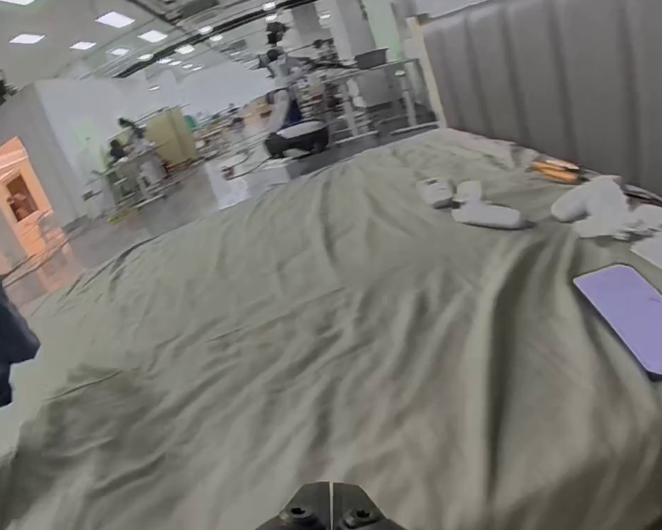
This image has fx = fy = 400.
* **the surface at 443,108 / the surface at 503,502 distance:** 115.9 cm
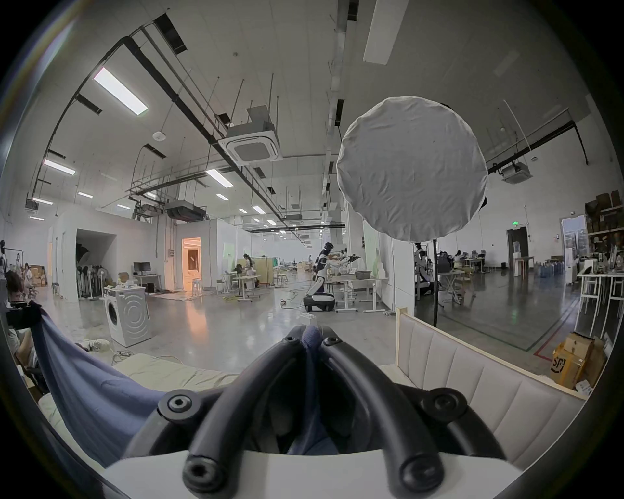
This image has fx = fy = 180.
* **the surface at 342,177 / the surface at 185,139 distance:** 622.0 cm
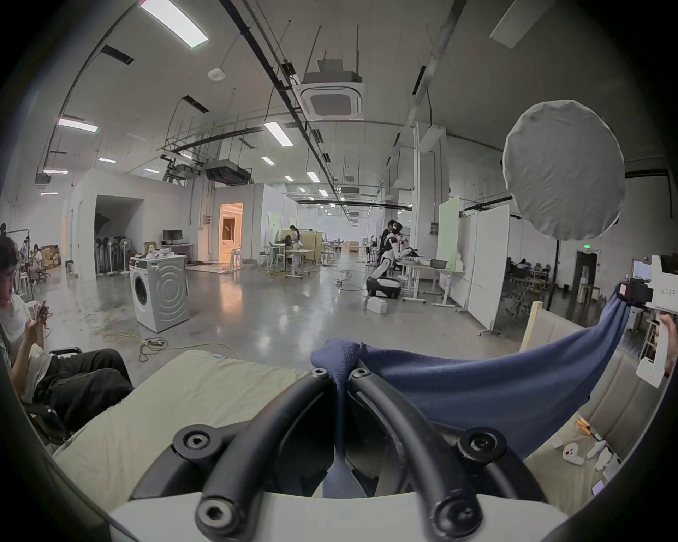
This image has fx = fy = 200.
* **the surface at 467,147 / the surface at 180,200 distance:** 1049.2 cm
